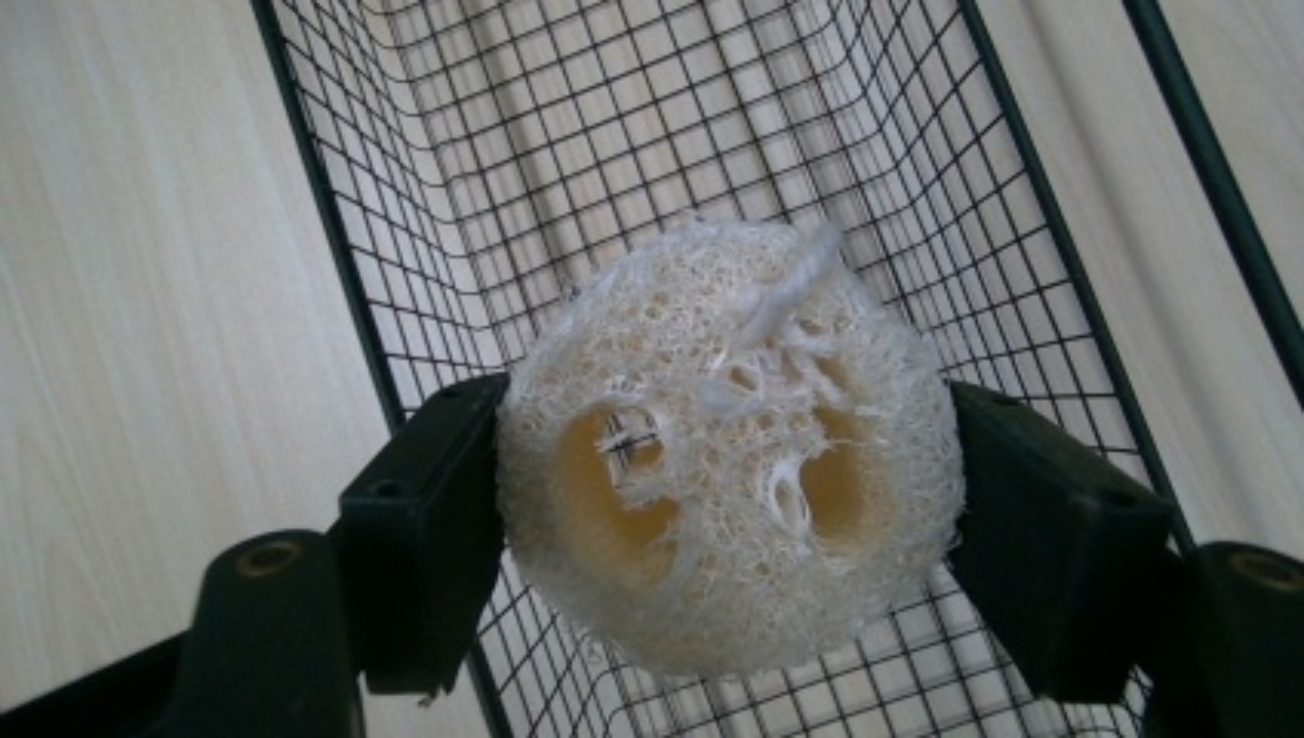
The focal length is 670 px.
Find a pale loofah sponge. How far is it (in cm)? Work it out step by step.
Pixel: (730, 484)
Endpoints: (550, 601), (896, 319)
Size in the image = sqrt((896 - 550)^2 + (601 - 319)^2) = 446 px
Physical size ≈ 5.0 cm
Depth = focal length * physical size / size in the image = 670 * 5.0 / 446 = 7.5 cm
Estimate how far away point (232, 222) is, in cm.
23.7
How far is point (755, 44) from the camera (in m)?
0.222
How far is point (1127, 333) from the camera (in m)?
0.208
